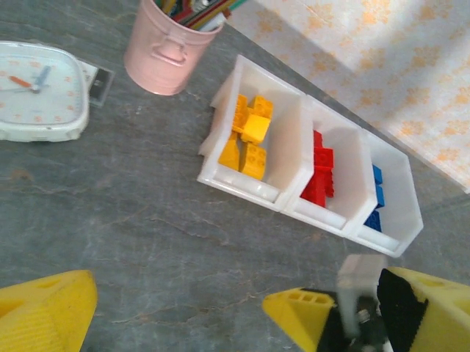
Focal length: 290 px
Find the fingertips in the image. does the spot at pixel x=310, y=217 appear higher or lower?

higher

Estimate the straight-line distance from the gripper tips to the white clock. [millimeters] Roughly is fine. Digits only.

291

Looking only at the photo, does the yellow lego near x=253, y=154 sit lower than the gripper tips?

no

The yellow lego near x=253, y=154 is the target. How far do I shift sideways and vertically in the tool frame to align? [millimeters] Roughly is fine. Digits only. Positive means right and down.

+25, +77

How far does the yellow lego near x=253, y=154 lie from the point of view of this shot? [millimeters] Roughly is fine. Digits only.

406

